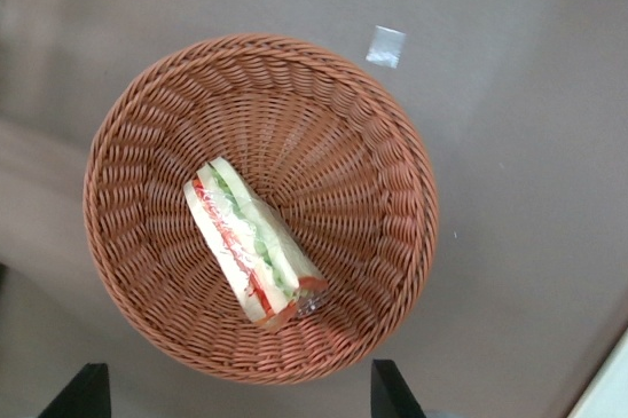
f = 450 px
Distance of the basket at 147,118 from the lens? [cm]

37.6

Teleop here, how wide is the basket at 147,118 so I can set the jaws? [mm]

293

